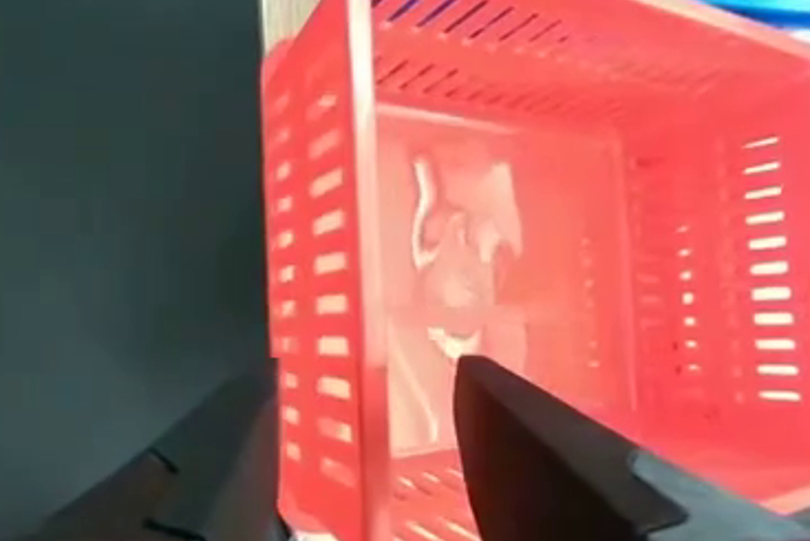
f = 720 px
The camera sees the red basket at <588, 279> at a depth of 0.245 metres.
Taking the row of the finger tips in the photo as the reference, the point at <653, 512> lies below it.
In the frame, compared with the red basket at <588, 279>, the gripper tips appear lower.
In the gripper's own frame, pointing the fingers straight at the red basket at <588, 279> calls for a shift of 0.082 metres right and 0.031 metres down.
